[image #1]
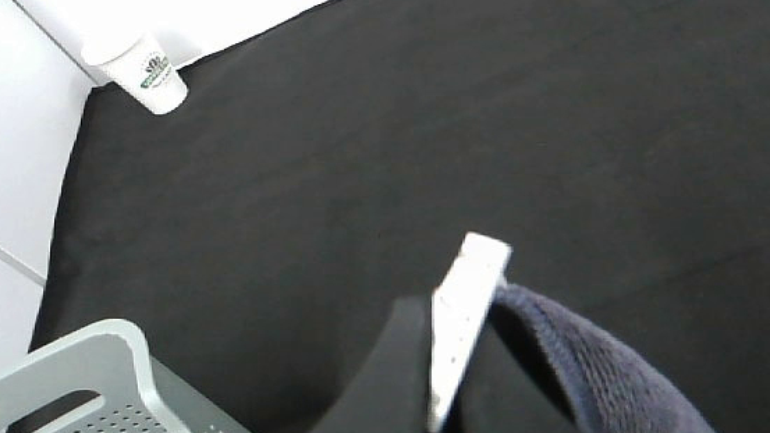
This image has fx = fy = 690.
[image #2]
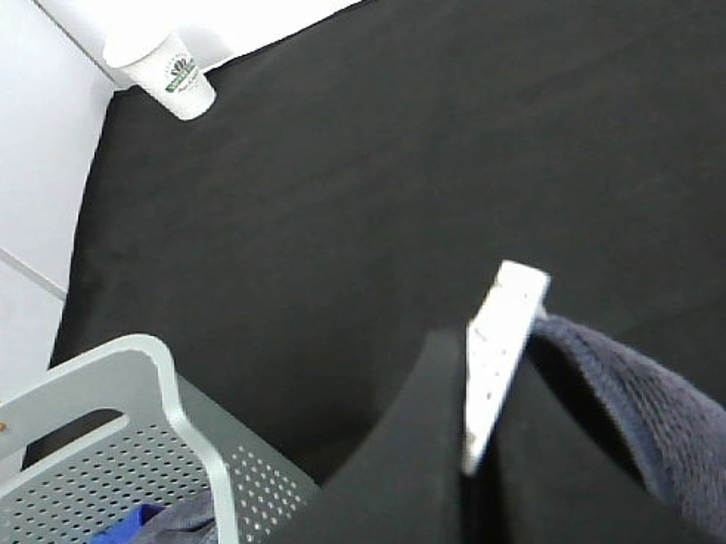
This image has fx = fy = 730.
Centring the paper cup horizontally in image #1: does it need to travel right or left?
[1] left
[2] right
[2]
